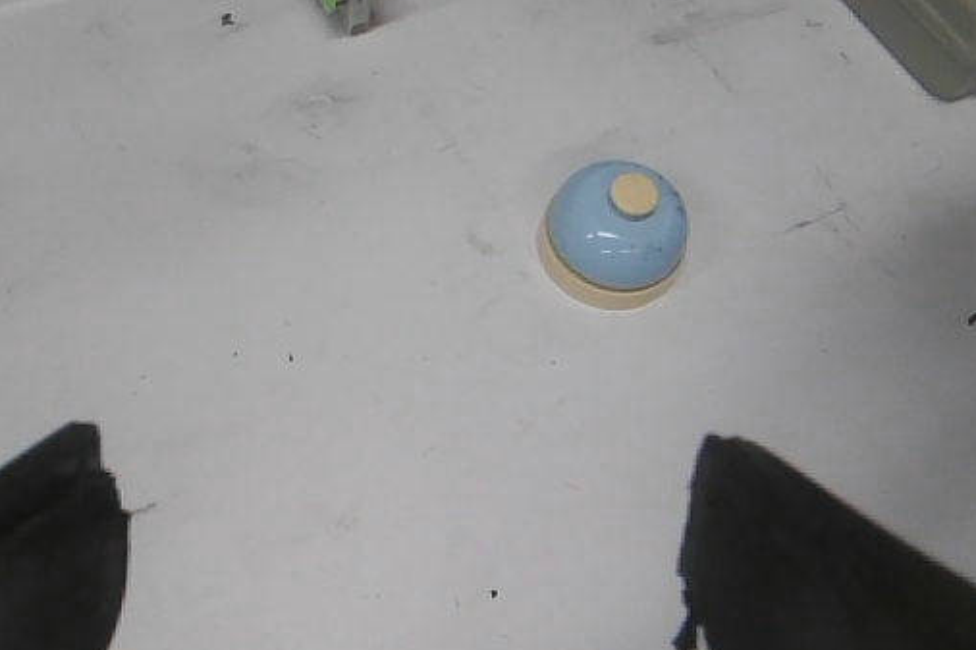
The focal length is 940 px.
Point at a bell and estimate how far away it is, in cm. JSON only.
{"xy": [620, 234], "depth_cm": 38.0}
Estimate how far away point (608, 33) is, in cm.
47.8
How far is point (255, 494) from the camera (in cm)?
35.6
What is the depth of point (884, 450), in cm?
37.9
